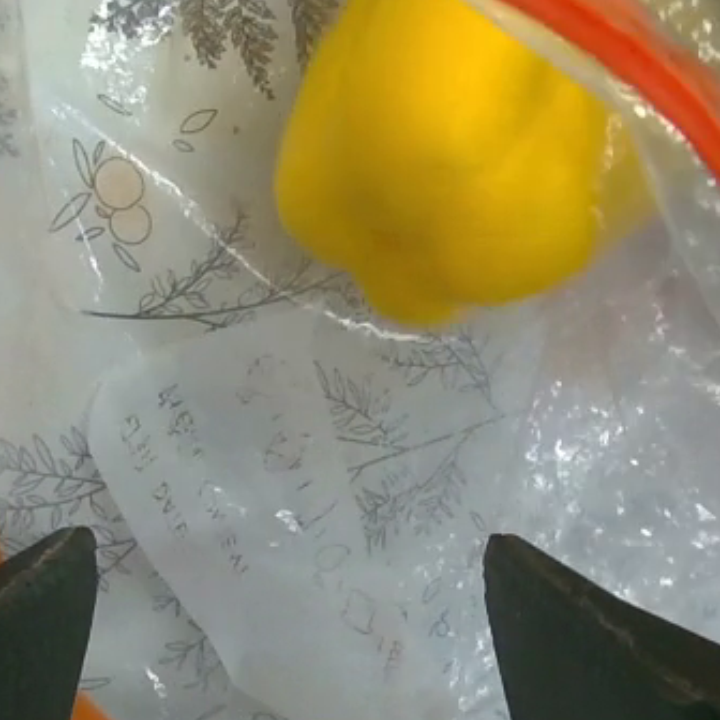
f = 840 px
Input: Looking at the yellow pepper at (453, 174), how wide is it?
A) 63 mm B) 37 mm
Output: A) 63 mm
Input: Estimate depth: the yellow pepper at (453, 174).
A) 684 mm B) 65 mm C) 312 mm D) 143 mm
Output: D) 143 mm
